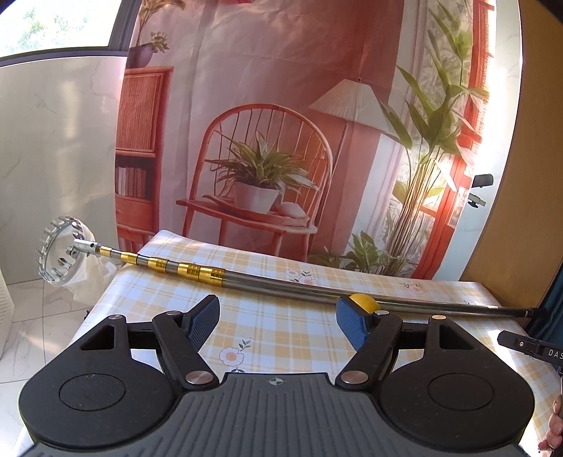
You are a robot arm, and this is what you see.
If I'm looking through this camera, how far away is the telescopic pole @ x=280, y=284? Roughly 42.4 centimetres
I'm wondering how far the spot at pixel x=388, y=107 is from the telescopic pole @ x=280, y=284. Roughly 60.3 centimetres
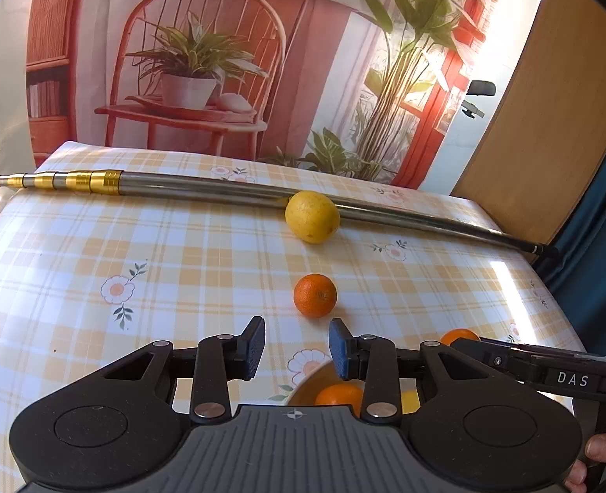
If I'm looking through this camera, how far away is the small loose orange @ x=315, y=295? Roughly 24.2 centimetres
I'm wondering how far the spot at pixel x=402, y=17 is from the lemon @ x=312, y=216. Roughly 60.9 centimetres
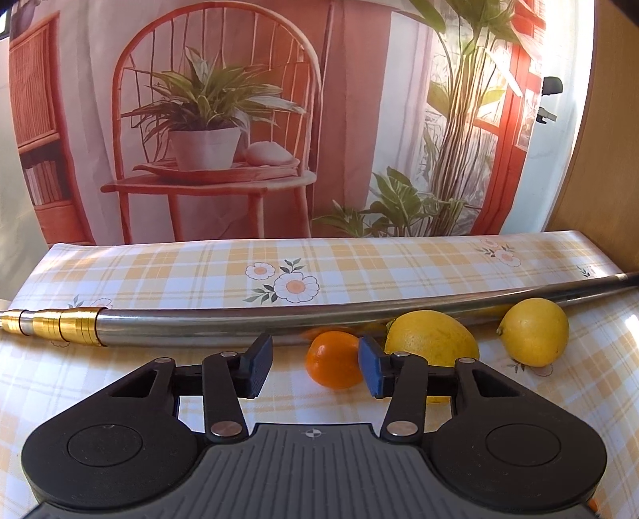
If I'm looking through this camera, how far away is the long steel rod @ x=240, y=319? Roughly 18.9 centimetres
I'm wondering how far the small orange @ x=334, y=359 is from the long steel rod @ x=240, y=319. Roughly 6.6 centimetres
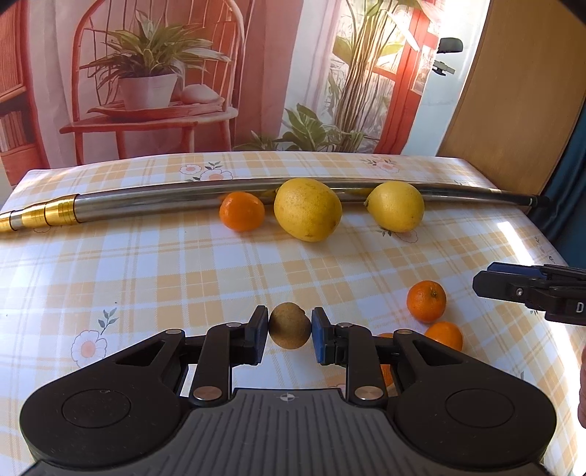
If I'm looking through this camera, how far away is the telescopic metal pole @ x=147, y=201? Roughly 23.4 centimetres
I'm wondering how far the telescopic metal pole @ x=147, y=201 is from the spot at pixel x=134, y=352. Roughly 19.4 centimetres
